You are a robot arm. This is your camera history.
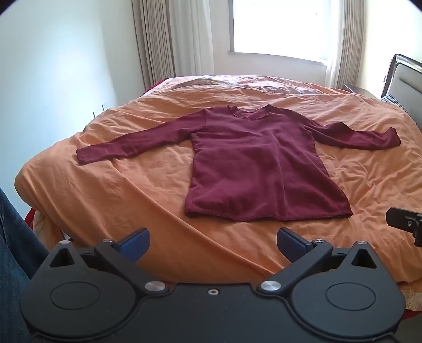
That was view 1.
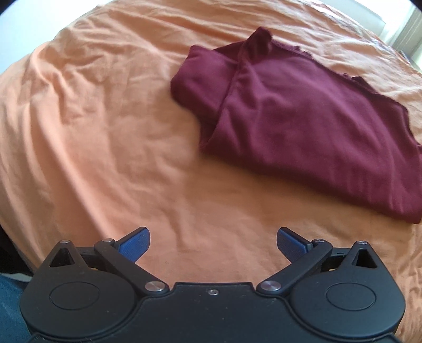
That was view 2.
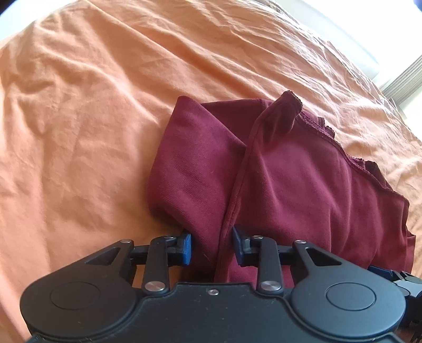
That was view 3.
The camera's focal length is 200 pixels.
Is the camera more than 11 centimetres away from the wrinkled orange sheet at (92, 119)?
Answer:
yep
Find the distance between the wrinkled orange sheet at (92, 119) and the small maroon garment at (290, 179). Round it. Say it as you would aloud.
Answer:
twenty-two centimetres
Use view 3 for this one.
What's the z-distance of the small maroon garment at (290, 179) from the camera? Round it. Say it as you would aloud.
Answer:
twenty centimetres
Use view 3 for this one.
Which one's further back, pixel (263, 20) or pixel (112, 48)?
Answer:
pixel (263, 20)
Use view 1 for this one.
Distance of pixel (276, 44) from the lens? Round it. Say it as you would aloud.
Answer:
two hundred twenty-three centimetres
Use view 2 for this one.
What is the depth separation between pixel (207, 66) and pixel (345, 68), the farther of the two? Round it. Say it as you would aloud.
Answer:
six centimetres
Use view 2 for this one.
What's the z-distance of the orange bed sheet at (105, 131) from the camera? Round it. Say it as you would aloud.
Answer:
twenty-three centimetres
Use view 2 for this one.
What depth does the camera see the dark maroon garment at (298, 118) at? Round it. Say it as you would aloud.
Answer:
twenty-two centimetres
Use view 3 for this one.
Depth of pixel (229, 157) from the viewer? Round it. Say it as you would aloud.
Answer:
nineteen centimetres
